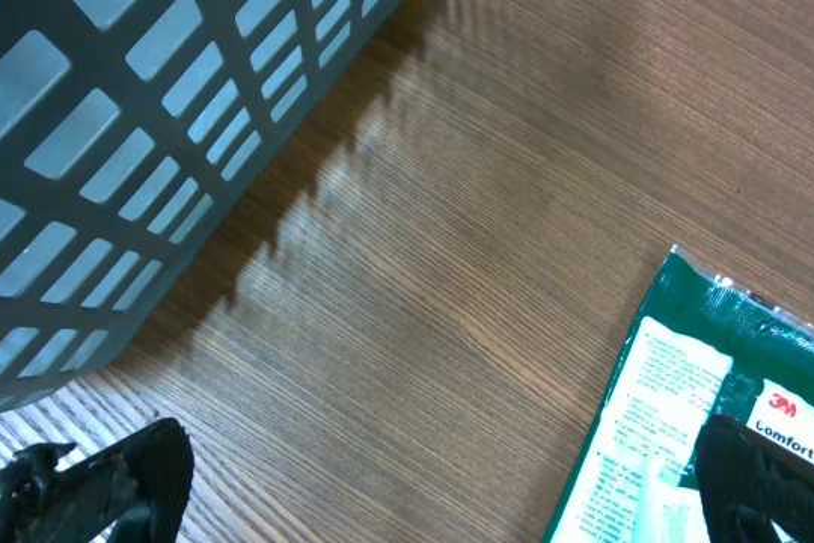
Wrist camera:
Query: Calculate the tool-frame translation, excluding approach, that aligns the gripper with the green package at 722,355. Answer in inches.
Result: 5.9 in to the right; 3.3 in down.
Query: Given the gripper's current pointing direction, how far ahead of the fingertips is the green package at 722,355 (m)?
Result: 0.147 m.
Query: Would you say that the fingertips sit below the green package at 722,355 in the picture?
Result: Yes.
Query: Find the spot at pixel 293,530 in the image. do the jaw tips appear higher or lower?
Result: Higher.
